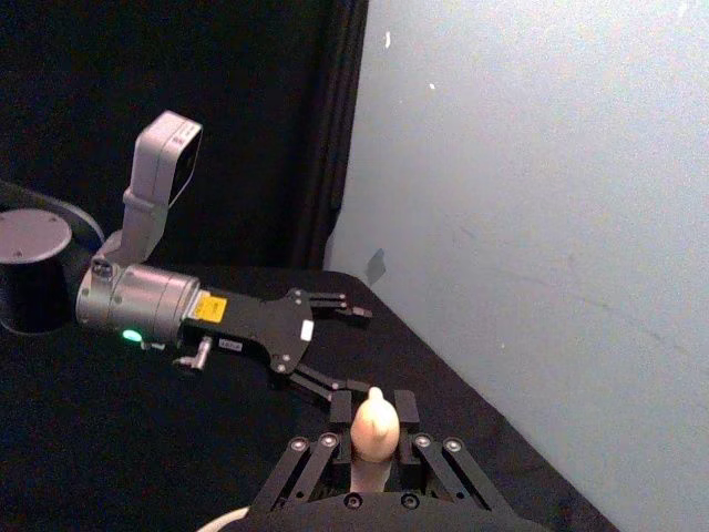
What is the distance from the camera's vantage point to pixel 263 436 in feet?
1.357

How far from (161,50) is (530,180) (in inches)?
27.02

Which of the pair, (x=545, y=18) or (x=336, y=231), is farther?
(x=336, y=231)

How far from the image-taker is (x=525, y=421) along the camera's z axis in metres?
0.500

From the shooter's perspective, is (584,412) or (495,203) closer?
(584,412)

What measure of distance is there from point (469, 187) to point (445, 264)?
0.115 m

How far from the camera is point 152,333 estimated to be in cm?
32.5

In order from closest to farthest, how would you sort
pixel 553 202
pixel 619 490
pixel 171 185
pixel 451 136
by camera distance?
1. pixel 171 185
2. pixel 619 490
3. pixel 553 202
4. pixel 451 136

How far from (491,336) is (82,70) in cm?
80.1

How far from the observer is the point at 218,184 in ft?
2.979

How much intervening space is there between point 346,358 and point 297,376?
0.871 feet

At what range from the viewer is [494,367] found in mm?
545

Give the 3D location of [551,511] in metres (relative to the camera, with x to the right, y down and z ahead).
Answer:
(0.181, 0.224, 0.394)

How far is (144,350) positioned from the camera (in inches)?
19.61

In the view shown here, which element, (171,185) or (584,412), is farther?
(584,412)

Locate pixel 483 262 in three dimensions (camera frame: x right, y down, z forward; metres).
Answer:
(0.172, -0.005, 0.570)

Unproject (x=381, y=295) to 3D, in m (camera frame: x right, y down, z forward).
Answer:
(0.054, 0.054, 0.804)

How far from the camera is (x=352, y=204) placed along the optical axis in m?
0.921

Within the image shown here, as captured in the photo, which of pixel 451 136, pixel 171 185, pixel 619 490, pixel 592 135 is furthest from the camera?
pixel 451 136

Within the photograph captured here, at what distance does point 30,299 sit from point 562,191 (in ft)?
1.614

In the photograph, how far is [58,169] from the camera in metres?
0.789

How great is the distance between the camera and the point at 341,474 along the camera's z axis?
0.130m

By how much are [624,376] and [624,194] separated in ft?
0.557
